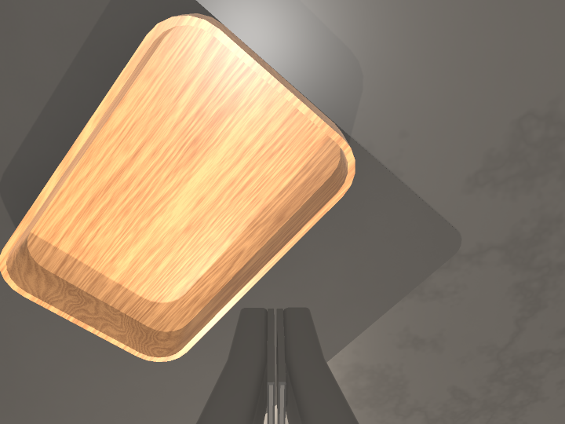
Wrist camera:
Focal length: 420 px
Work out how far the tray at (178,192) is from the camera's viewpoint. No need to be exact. About 206 mm
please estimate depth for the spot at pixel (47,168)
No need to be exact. About 201 mm
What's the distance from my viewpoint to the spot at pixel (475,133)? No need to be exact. About 202 mm
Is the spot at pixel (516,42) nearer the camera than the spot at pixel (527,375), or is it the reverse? The spot at pixel (516,42)
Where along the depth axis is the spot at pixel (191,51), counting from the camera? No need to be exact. About 177 mm
